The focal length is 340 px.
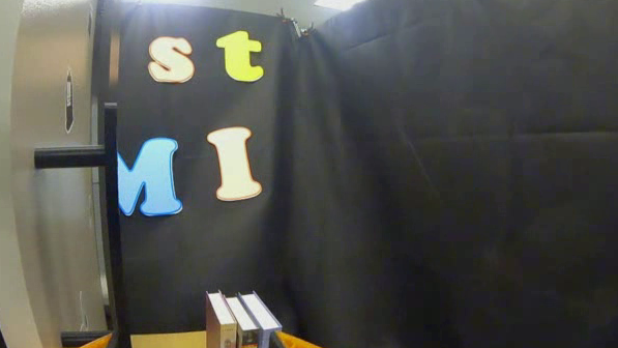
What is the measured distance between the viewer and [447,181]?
0.812 m

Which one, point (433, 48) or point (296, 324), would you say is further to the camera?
point (296, 324)

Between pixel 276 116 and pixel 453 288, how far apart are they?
89.3 cm

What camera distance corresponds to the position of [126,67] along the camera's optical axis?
3.190ft

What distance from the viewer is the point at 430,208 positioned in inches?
33.45

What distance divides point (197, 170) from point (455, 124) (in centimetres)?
77.9

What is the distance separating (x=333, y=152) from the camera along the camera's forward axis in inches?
44.51

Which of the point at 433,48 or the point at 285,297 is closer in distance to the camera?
the point at 433,48

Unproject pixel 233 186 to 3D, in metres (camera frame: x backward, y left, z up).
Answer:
(-1.054, 0.244, -0.048)

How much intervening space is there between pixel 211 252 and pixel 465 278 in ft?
2.442

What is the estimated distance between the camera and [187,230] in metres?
0.931

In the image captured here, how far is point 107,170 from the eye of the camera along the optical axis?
0.343 feet

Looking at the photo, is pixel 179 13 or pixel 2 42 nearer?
pixel 2 42

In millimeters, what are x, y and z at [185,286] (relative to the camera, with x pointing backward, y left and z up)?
(-890, 352, -386)

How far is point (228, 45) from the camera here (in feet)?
4.045

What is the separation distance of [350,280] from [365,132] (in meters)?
0.517

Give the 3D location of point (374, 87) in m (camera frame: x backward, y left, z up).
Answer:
(-1.026, -0.225, 0.306)

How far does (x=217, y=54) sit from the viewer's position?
1193 millimetres

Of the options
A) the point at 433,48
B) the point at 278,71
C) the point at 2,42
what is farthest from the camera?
the point at 278,71

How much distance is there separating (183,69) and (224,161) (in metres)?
0.420

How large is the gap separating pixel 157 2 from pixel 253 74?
0.556m

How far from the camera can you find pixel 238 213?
1.041 m

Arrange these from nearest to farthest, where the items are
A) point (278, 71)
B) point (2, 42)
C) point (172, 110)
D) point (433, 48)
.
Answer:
1. point (2, 42)
2. point (433, 48)
3. point (172, 110)
4. point (278, 71)
